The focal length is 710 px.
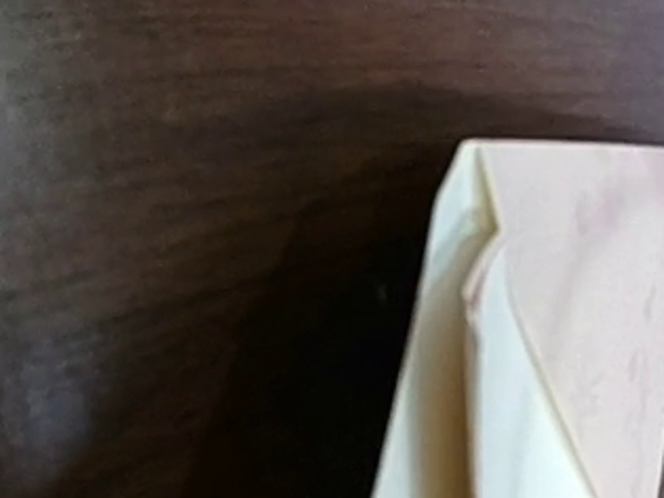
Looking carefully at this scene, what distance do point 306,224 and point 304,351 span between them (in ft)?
0.05

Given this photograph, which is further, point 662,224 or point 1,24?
point 662,224

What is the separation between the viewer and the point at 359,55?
81 mm

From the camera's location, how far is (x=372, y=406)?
0.09 metres

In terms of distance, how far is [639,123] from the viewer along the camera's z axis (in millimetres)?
136

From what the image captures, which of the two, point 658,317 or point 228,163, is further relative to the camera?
point 658,317

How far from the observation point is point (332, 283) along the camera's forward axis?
82 millimetres

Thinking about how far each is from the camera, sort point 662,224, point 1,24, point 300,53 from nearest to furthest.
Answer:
point 1,24
point 300,53
point 662,224

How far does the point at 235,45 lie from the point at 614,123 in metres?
0.09

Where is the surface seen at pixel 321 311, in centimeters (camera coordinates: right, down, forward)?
(-0.1, 0.7, 8.2)

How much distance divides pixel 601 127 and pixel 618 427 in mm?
67

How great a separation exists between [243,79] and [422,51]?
0.091 feet

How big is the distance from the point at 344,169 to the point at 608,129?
0.227 ft

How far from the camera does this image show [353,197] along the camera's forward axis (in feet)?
0.27

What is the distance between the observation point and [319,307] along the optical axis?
81 millimetres

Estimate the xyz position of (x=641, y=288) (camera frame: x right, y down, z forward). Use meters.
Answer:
(0.067, 0.007, 0.143)

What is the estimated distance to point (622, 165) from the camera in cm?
12.6

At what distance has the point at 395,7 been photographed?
0.08 m

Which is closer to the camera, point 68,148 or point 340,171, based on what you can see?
point 68,148

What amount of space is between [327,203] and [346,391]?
0.076 feet

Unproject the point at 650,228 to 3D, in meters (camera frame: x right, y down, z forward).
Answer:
(0.067, -0.006, 0.141)

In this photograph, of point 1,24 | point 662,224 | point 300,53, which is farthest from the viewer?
point 662,224

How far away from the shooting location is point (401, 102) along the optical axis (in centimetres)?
8.7
